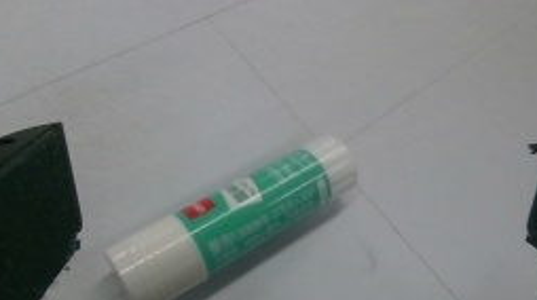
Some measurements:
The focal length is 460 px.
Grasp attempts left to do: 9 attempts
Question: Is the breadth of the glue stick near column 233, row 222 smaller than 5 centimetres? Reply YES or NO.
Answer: YES

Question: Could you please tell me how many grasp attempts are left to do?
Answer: There are 9 attempts left to do.

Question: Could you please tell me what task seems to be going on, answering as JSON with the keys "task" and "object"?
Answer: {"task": "possibly approaching or picking up an object", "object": "glue stick"}

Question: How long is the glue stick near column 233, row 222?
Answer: 9.5 centimetres

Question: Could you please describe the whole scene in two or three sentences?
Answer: A glue stick with white ends and a green label lies on its side on a pale surface crossed by thin dark lines. Dark parts that look like gripper fingers show at the left and right edges of the photo.

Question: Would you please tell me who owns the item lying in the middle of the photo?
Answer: I'm sorry, but I can't tell who owns it from the photo.

